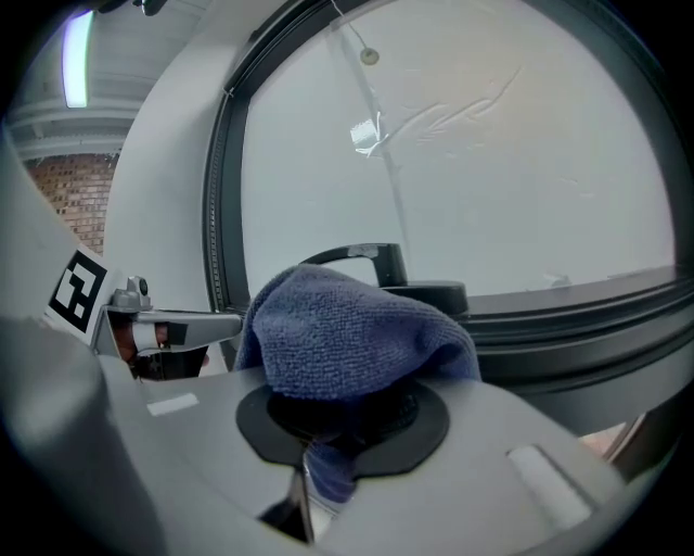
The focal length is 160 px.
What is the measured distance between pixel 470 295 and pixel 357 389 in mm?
149

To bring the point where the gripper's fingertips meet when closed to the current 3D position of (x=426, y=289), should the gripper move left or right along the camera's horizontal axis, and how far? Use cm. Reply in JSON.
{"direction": "right", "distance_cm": 6.8}

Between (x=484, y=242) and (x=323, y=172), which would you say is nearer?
(x=484, y=242)

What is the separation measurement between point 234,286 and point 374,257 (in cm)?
38.9

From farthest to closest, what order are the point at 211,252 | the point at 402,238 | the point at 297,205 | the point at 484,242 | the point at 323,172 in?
the point at 211,252
the point at 297,205
the point at 323,172
the point at 402,238
the point at 484,242

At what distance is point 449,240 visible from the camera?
0.146m

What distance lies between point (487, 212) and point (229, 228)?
50.7 cm

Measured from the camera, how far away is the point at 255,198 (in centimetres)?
34.7

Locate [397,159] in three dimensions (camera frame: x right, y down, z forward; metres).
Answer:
(0.059, -0.134, 0.163)

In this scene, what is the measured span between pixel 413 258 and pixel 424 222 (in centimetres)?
4.1

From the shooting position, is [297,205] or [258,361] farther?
[297,205]

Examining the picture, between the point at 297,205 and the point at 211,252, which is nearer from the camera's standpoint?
the point at 297,205

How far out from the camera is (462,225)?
0.137m

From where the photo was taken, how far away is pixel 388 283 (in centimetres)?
13.6

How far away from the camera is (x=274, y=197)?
0.979 feet

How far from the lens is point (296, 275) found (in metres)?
0.080

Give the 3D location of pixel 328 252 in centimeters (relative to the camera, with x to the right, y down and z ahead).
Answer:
(-1.9, -2.3, 16.7)

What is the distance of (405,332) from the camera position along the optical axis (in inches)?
2.57

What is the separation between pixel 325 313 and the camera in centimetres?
6.3

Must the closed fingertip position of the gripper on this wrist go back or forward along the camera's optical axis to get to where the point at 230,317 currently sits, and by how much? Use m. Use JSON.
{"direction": "forward", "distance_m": 0.041}

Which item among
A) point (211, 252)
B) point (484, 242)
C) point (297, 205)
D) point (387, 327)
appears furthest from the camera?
point (211, 252)

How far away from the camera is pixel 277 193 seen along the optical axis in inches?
11.56

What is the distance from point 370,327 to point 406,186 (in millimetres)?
165

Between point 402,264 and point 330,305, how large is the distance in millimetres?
94

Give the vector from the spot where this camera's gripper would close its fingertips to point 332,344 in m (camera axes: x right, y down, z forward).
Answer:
(0.002, -0.027, -0.049)

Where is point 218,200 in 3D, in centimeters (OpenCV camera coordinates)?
(-33.5, -19.5, 34.5)

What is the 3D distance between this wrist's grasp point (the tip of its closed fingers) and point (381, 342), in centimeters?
5.7
